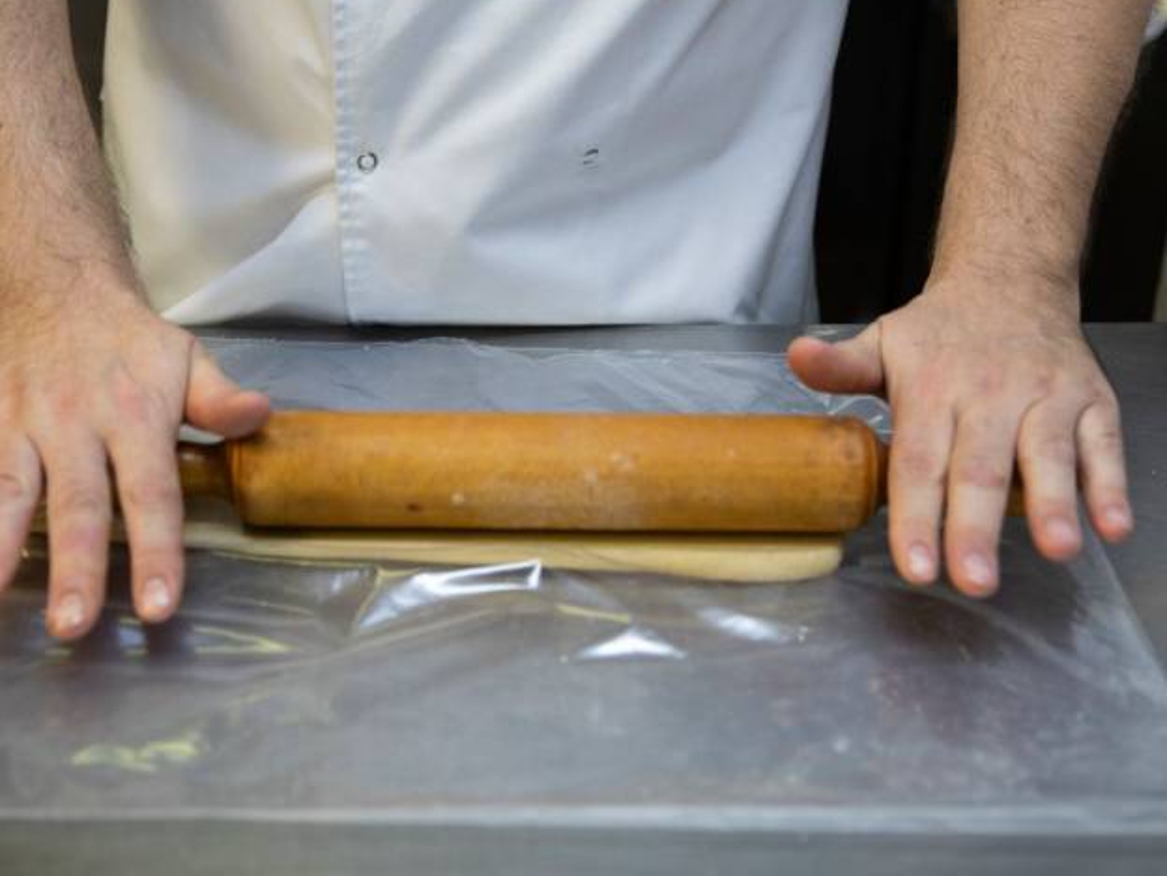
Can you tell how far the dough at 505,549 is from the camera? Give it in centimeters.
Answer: roughly 84.4 cm
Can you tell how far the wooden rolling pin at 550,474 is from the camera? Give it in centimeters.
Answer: roughly 82.4 cm
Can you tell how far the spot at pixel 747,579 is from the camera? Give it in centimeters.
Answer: roughly 83.6 cm
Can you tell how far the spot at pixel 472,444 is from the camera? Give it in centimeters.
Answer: roughly 82.9 cm
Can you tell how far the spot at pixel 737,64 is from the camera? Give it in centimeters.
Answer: roughly 105.7 cm
